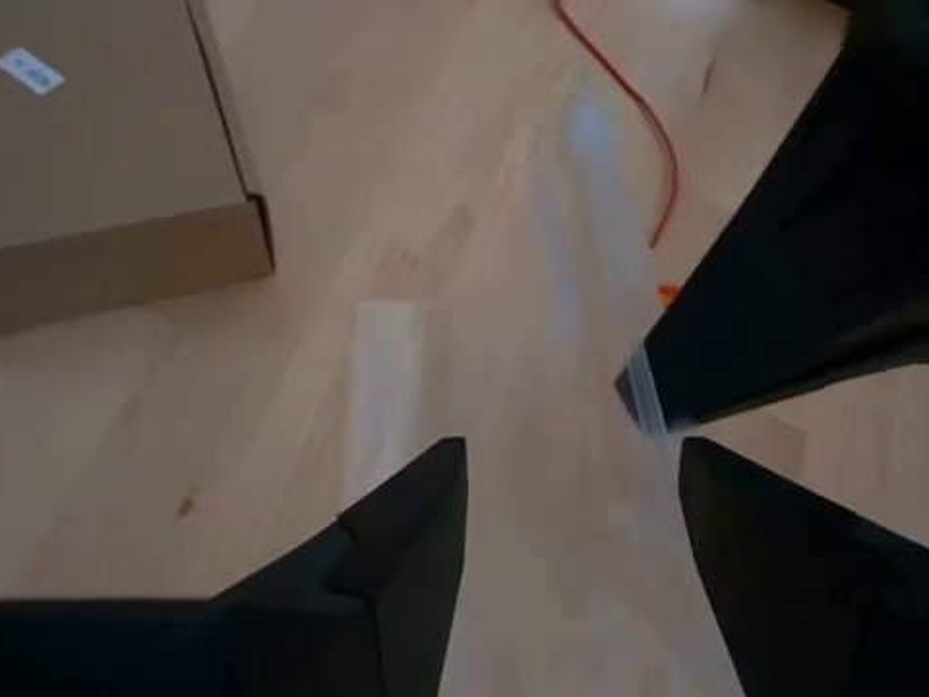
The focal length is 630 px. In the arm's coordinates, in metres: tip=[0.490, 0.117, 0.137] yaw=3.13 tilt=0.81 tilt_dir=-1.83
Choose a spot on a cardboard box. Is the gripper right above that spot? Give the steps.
Cardboard box: pixel (78, 196)
Where the gripper would land: (459, 555)
Error right in the image ~ -0.127 m
Error up in the image ~ 0.091 m
Image right, in the arm's axes = (cos(yaw), sin(yaw)) = (cos(3.13), sin(3.13)) = (-1.000, 0.012)
Image up, in the arm's axes = (-sin(yaw), cos(yaw)) = (-0.012, -1.000)
Move = error right * image right + error up * image up = -0.127 * (-1.000, 0.012) + 0.091 * (-0.012, -1.000) = (0.126, -0.093) m
Goal = tip + move = (0.490, 0.117) + (0.126, -0.093) = (0.616, 0.024) m
Length of the move = sqrt(0.126**2 + (-0.093)**2) = 0.157 m
Lined up (within 0.02 m)? 0.157 >= 0.02, so no
